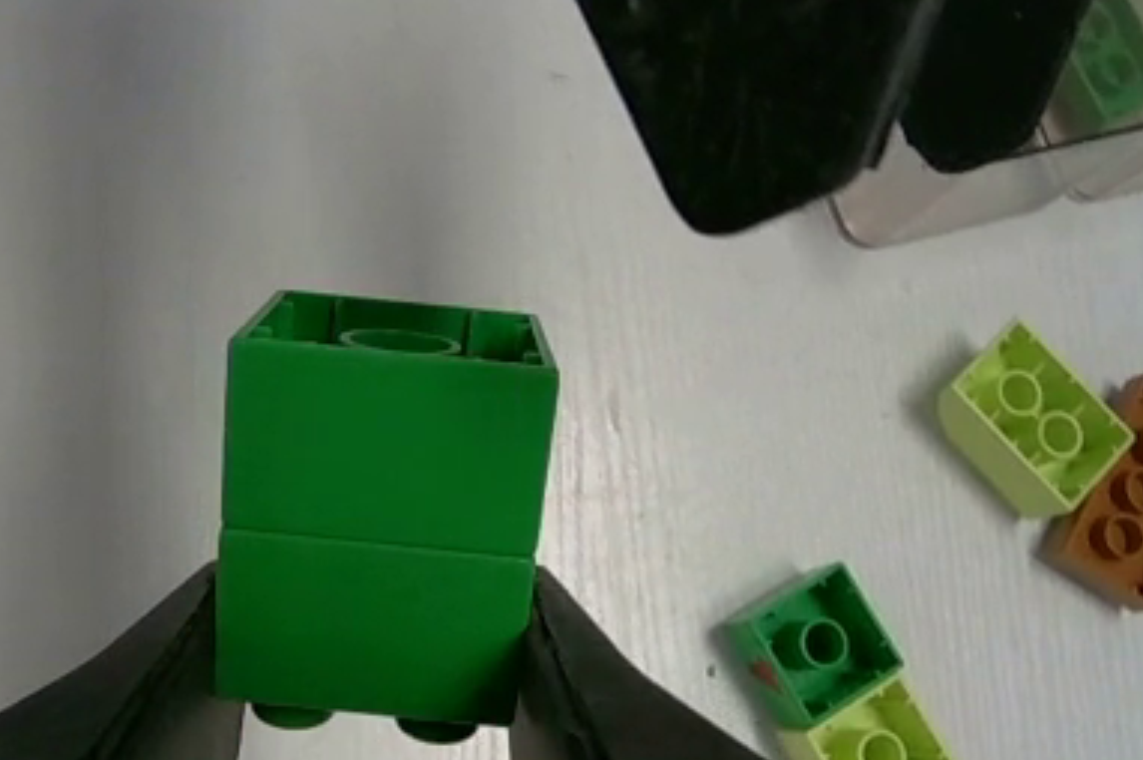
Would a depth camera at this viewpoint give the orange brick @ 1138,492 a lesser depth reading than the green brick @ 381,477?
No

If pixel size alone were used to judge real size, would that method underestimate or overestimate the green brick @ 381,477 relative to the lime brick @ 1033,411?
Overestimate

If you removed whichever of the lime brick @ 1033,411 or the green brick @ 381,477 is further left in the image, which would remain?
The lime brick

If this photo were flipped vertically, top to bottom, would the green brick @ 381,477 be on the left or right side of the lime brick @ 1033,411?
Left

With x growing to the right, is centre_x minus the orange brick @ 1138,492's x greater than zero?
No

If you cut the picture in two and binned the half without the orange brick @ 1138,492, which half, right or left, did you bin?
Left

